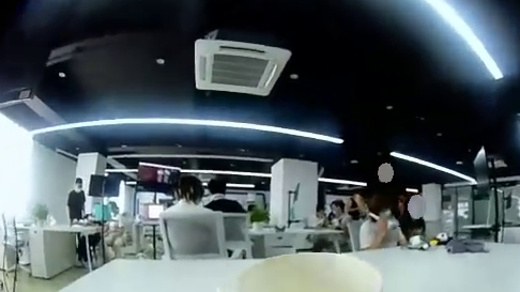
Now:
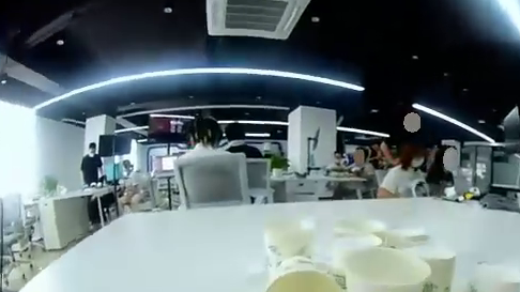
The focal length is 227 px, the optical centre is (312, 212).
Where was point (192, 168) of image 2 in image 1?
[175, 223]
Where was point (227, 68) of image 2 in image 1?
[213, 121]
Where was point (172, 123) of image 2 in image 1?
[159, 173]
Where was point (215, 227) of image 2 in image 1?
[193, 279]
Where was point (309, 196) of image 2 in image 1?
[287, 249]
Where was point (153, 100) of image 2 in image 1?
[144, 144]
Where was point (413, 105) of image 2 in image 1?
[391, 153]
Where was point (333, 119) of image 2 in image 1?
[314, 170]
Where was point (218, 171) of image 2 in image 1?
[199, 227]
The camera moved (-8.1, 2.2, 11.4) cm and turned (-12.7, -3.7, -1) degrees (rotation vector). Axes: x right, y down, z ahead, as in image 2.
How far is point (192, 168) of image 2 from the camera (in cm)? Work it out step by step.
Same point in image 1: (175, 223)
Lens distortion: too large to triangulate
Depth ≈ 106.7 cm
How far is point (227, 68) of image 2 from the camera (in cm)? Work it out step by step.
Same point in image 1: (213, 121)
Lens distortion: too large to triangulate
Depth ≈ 283.1 cm
